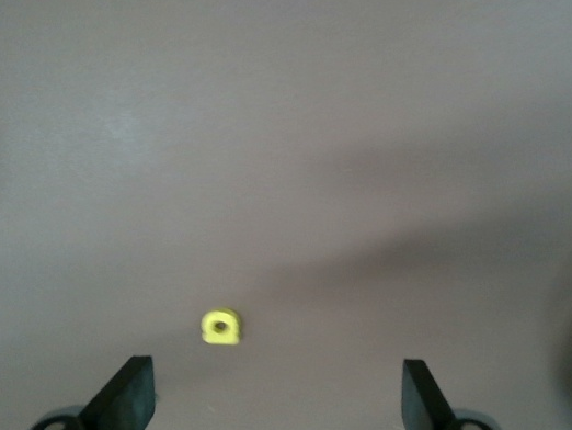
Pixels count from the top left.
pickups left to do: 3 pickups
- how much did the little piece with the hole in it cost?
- can't tell its price from the photo.
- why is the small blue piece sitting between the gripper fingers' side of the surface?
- the small piece isn't blue, it's yellow, and the photo doesn't show why it's there.
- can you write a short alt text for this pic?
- a small yellow piece with a round hole on a plain greyish surface, with two dark gripper fingers at the bottom edge.
- How far does the camera sit from the point at pixel (219, 327) in cm?
- ~31.8 centimeters.
- Give the depth of the spot at pixel (69, 389) relative to the camera. [cm]
- ~33.8 centimeters.
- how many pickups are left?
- 3 pickups
- dist the spot at pixel (117, 353) to the point at pixel (219, 327) in cm?
- ~8.3 centimeters.
- So how far away from us is the spot at pixel (147, 269) in this picture in cm?
- ~31.4 centimeters.
